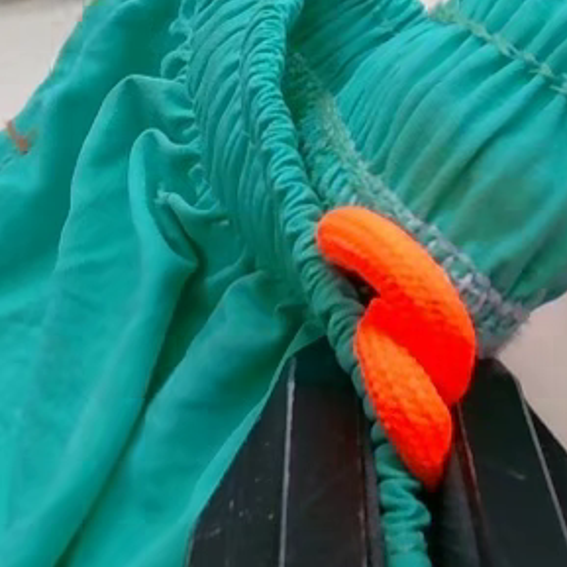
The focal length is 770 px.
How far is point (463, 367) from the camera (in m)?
0.069
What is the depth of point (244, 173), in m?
0.093
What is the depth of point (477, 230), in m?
0.077
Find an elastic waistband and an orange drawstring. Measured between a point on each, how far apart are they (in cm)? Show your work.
Elastic waistband: pixel (530, 150), depth ≈ 7.6 cm
Orange drawstring: pixel (397, 322), depth ≈ 6.9 cm
Offset in the image plane ≈ 2.2 cm
Depth offset = 7.6 - 6.9 = 0.7 cm
Total distance = sqrt(offset in the image plane^2 + depth offset^2) = sqrt(2.2^2 + 0.7^2) = 2.3 cm
